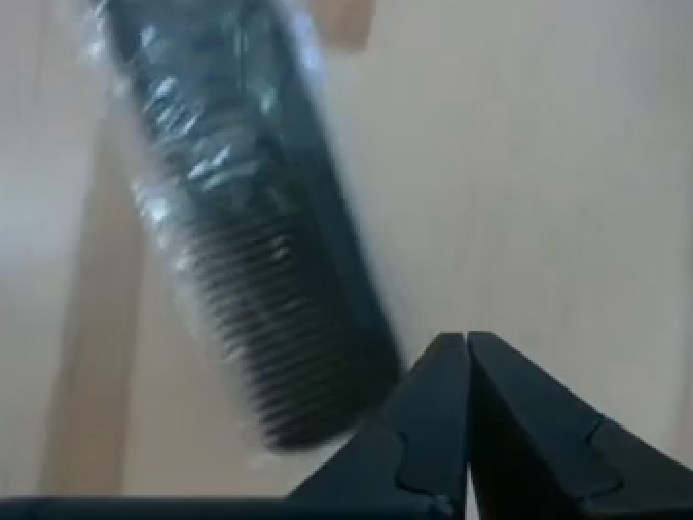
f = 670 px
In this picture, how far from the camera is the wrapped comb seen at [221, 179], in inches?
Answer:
4.8 in or so.
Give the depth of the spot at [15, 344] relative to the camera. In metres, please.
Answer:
Somewhere near 0.119 m.
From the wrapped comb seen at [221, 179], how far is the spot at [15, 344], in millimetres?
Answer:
44 mm
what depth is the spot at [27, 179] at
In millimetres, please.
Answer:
Maybe 118 mm.
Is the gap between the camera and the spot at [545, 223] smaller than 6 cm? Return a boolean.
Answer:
False
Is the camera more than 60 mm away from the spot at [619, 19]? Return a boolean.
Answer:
True
